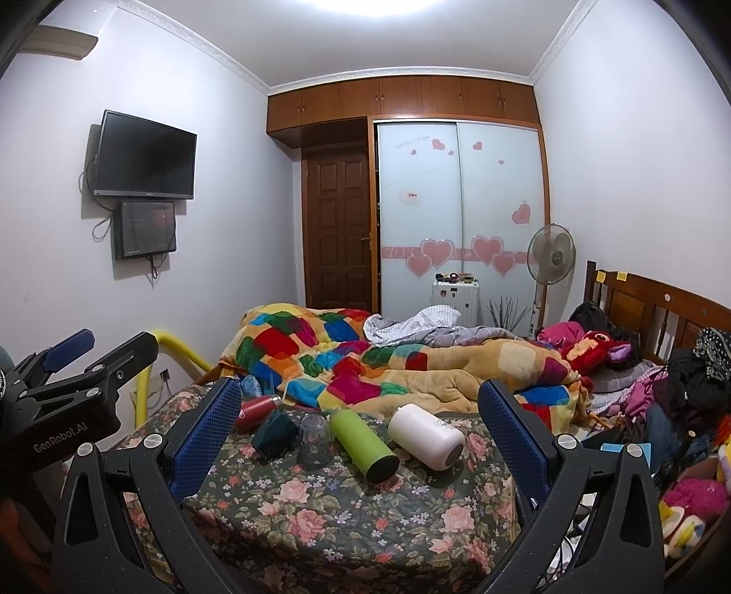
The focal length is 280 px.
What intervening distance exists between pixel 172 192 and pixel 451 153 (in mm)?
2071

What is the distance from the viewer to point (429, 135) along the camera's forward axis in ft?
6.651

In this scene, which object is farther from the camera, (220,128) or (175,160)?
(220,128)

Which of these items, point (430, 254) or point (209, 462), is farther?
point (430, 254)

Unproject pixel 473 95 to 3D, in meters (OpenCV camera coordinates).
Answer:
(1.014, -1.795, 1.805)

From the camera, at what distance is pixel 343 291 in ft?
10.228

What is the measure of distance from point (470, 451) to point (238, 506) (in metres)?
0.441

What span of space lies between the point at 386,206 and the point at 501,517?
7.447 ft

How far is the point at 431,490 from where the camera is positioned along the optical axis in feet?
1.254

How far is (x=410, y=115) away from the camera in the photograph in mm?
1984

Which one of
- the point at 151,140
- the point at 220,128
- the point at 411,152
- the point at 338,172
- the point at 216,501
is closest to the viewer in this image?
the point at 216,501

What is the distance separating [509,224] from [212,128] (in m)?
2.424

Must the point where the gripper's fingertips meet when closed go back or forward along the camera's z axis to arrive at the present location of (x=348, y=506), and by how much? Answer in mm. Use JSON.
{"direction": "forward", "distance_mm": 234}

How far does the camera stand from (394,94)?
196.4cm

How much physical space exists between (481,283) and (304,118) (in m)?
2.166

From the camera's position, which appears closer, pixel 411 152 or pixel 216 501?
pixel 216 501

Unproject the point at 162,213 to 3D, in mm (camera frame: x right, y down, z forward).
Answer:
(-1051, -483, 1212)

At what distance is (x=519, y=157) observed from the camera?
1.869 meters

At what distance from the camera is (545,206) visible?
1903 mm

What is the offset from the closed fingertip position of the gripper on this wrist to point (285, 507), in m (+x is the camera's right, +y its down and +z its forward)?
(-0.116, 0.294, 0.228)

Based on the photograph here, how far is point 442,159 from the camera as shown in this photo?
205.4 cm

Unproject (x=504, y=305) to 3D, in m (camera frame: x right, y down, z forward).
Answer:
(1.247, 0.025, 2.162)

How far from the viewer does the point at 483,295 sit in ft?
7.222

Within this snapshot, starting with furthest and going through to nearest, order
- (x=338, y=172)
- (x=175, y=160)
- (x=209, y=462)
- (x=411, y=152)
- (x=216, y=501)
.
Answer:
(x=338, y=172), (x=411, y=152), (x=175, y=160), (x=216, y=501), (x=209, y=462)

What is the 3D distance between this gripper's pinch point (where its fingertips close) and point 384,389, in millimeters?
775

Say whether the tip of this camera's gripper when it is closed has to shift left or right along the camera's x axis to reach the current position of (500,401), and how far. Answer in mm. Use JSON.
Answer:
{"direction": "right", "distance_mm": 53}

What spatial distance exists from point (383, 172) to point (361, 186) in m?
0.658
